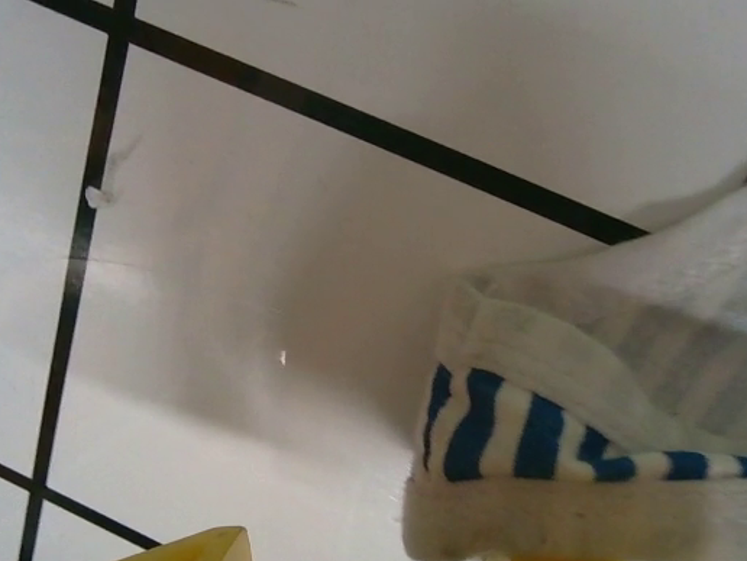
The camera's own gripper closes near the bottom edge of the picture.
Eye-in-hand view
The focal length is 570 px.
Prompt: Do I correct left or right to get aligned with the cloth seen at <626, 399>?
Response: Right

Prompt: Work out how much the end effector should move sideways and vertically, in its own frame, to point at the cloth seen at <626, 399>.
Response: 1.6 inches to the right, then 1.0 inches up

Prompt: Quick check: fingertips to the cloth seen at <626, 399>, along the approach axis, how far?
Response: About 0.3 inches

